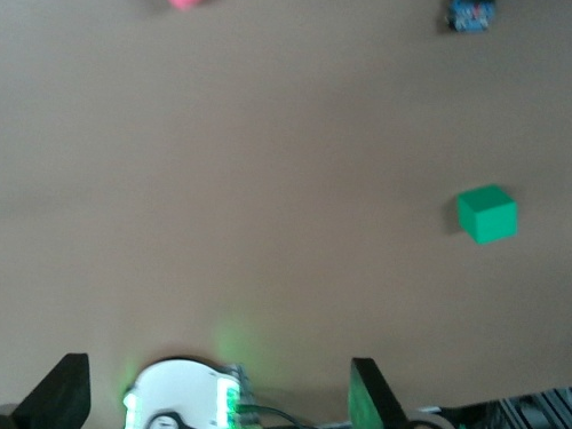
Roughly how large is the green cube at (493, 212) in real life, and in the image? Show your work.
Actual size ≈ 6.9 cm
Opposite edges: (459, 222), (516, 206)
Apparent size = √((516 − 459)² + (222 − 206)²) = 59 px
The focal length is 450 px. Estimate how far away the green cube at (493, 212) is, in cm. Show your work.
Depth = focal length × actual size / apparent size = 450 × 6.9 / 59 = 52.6 cm
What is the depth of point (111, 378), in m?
0.713
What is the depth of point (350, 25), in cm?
46.2
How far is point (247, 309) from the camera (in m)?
0.653
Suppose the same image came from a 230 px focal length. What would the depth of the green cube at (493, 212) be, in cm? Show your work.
Depth = focal length × actual size / apparent size = 230 × 6.9 / 59 = 26.9 cm
